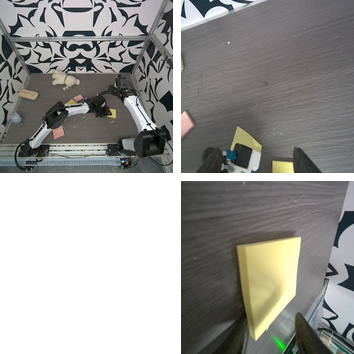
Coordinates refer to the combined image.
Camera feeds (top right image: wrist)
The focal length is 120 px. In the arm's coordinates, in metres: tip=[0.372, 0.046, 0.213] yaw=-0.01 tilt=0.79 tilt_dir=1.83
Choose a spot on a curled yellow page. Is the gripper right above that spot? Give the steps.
Curled yellow page: at (244, 137)
Going straight down, the gripper lands at: (281, 134)
Error right in the image ≈ -0.092 m
Error up in the image ≈ -0.010 m
Image right, in the arm's axes = (cos(yaw), sin(yaw)) = (cos(-0.01), sin(-0.01)) = (1.000, -0.010)
Image up, in the arm's axes = (-sin(yaw), cos(yaw)) = (0.010, 1.000)
Move = error right · image right + error up · image up = -0.092 · (1.000, -0.010) + (-0.010) · (0.010, 1.000) = (-0.092, -0.009) m
New position = tip + move = (0.372, 0.046) + (-0.092, -0.009) = (0.280, 0.037) m
Length of the move = √((-0.092)² + (-0.009)²) = 0.092 m
Lined up (within 0.02 m)? 0.092 ≥ 0.02, so no
